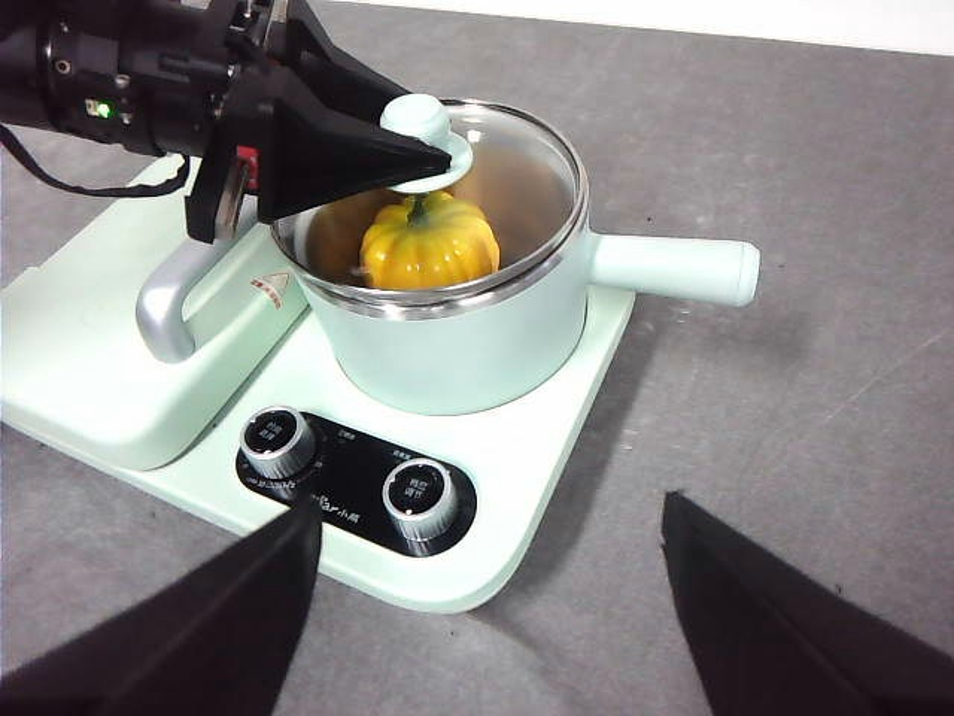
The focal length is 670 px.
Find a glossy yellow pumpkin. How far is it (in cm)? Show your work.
Pixel: (425, 242)
Endpoints: (361, 255), (489, 228)
Size in pixels = √((489 − 361)² + (255 − 228)²) = 131 px
True size ≈ 7.5 cm
Distance = focal length × true size / size in pixels = 670 × 7.5 / 131 = 38.4 cm
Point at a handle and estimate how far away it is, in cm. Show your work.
Pixel: (696, 269)
Endpoints: (594, 253), (758, 276)
Size in pixels = √((758 − 594)² + (276 − 253)²) = 166 px
True size ≈ 7.7 cm
Distance = focal length × true size / size in pixels = 670 × 7.7 / 166 = 31.1 cm
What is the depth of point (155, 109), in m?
0.27
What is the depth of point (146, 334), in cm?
34.5
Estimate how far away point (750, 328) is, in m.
0.44
